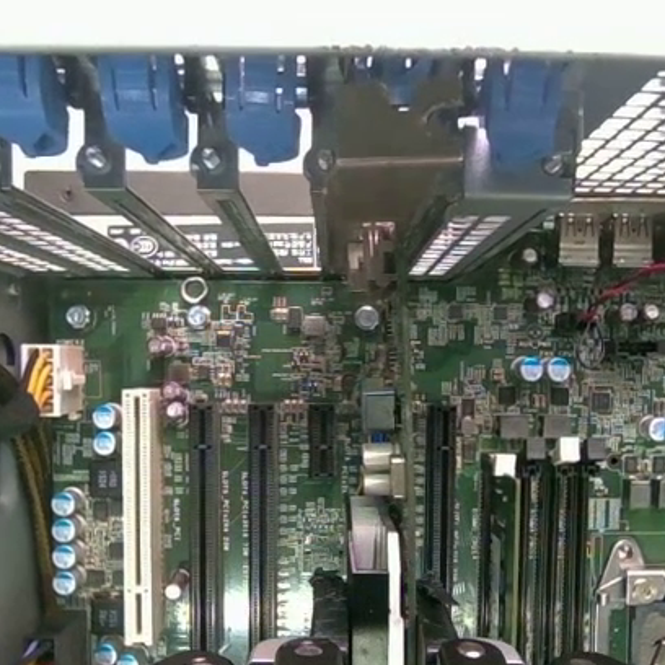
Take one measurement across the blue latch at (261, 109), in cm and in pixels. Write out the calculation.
Real size ≈ 1.1 cm
Edges: (225, 112), (295, 107)
Size in the image = √((295 − 225)² + (112 − 107)²) = 70 px
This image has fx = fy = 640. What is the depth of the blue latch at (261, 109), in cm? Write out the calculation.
Distance = focal length × real size / size in the image = 640 × 1.1 / 70 = 10.1 cm
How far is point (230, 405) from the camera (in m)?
0.224
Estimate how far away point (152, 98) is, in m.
0.099
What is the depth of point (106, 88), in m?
0.098
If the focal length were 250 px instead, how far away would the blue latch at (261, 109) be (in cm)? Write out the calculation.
Distance = focal length × real size / size in the image = 250 × 1.1 / 70 = 3.9 cm
